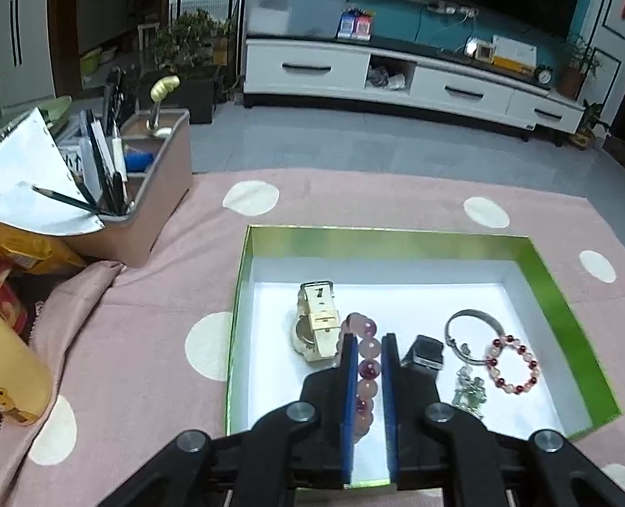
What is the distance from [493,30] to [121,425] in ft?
7.645

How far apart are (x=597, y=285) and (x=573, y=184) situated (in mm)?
1603

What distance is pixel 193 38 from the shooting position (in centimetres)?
147.7

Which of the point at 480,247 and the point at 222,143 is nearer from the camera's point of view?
the point at 480,247

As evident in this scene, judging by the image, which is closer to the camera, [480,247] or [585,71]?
[480,247]

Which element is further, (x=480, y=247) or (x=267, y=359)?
(x=480, y=247)

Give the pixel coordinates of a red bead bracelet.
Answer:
(511, 365)

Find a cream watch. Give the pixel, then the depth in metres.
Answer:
[316, 329], 0.244 metres

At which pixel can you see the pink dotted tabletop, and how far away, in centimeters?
(136,349), 27.8 centimeters

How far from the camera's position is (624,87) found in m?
1.674

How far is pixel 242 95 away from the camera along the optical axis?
5.646ft

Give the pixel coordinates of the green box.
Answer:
(568, 303)

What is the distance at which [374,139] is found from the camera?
1561 mm

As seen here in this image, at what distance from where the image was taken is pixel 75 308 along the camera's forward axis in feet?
0.909

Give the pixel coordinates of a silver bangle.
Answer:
(468, 335)

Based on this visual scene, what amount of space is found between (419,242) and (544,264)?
12.5 cm

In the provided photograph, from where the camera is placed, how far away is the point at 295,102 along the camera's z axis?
1723 millimetres

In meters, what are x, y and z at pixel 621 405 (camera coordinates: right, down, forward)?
(0.317, 0.166, 0.239)

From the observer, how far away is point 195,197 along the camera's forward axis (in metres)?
0.433

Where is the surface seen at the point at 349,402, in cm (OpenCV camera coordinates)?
(0.9, 3.8, 8.5)

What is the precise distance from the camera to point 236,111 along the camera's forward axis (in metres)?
1.676

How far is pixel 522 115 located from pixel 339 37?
113.8cm

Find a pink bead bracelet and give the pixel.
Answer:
[367,377]
